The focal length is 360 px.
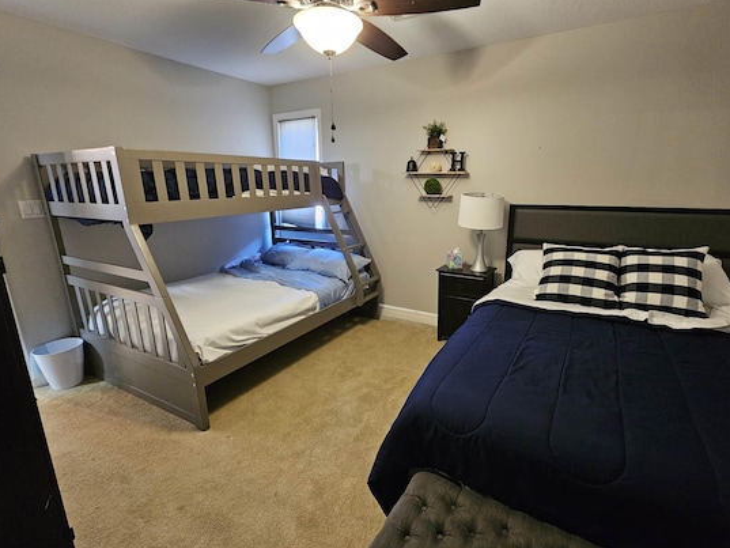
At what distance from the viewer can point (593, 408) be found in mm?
1195

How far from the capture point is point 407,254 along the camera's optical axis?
359cm

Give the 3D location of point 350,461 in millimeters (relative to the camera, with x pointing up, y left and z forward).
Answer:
(-975, 71, 1872)

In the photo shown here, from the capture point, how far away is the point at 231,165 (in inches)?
103

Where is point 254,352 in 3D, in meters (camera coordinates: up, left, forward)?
(-0.53, 0.72, 2.45)

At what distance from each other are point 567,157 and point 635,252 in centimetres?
92

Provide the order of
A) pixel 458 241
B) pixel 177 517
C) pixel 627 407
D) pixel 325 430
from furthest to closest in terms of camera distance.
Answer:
pixel 458 241 → pixel 325 430 → pixel 177 517 → pixel 627 407

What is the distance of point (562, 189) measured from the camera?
108 inches

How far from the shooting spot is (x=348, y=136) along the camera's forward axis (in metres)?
3.64

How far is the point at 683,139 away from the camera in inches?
90.0

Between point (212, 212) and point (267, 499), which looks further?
point (212, 212)

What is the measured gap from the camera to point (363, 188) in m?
3.68

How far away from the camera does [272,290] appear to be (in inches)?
119

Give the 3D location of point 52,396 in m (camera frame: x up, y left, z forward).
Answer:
(-0.82, 2.08, 2.53)

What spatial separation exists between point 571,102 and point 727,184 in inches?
44.7

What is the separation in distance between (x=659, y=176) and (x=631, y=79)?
689 mm

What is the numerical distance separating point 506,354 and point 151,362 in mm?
2056

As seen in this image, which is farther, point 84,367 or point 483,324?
point 84,367

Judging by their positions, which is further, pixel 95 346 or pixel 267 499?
pixel 95 346

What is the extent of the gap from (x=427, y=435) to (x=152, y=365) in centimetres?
181

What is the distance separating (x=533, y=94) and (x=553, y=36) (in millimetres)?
392

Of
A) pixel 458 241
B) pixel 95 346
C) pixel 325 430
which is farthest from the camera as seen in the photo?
pixel 458 241

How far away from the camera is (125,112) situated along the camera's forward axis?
9.83 ft
